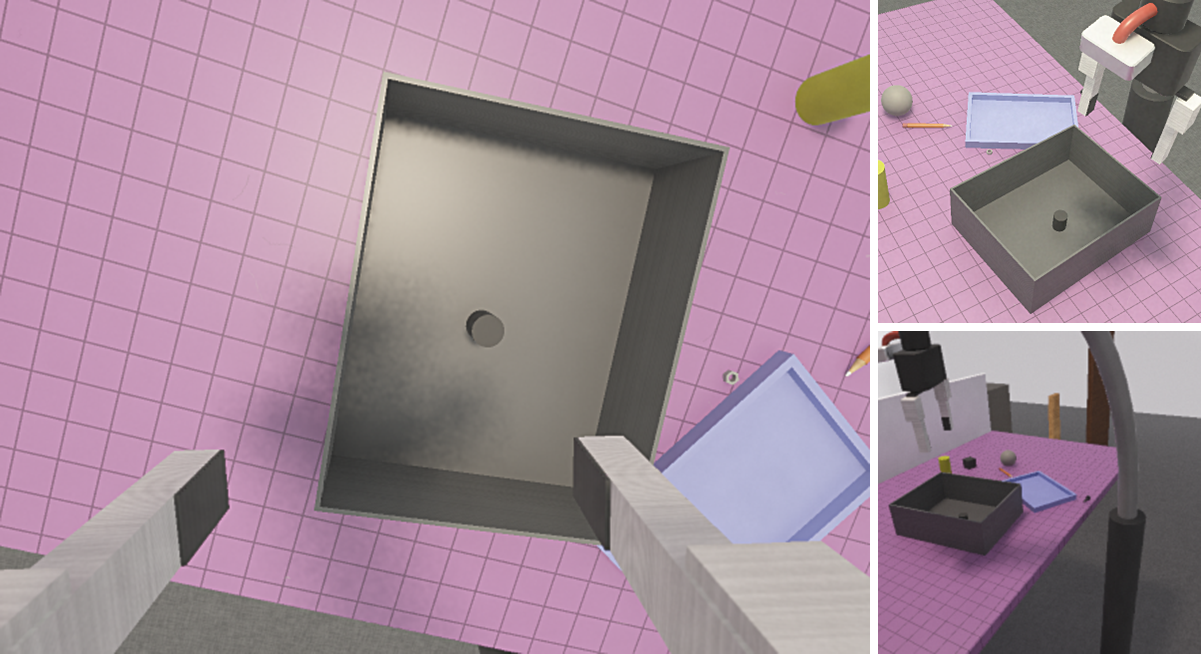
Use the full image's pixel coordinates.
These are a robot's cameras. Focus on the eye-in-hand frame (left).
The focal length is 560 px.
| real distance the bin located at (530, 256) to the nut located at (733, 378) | 18.8 cm. |
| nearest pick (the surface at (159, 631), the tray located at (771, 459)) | The tray located at (771, 459). |
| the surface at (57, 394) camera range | 38.8 cm. |
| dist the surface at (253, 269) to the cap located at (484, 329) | 16.5 cm. |
